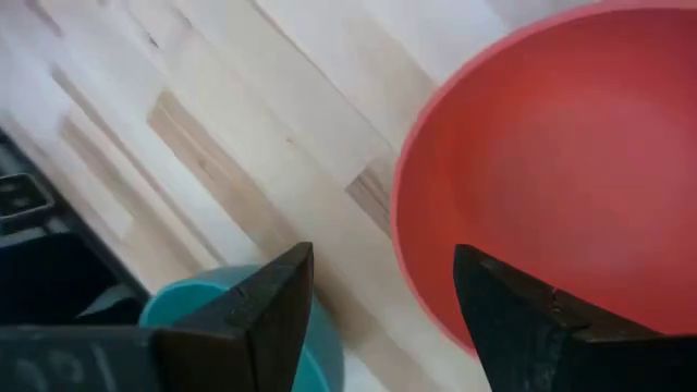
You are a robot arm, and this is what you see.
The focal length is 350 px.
After a vertical flip (top swapped with bottom), which half of the image would the part of the red bowl @ (548, 164) be in, right or left?
Answer:
right
Right or left: which direction should I push the red bowl @ (548, 164) to close its gap with the photo's centre line?
Answer:
left
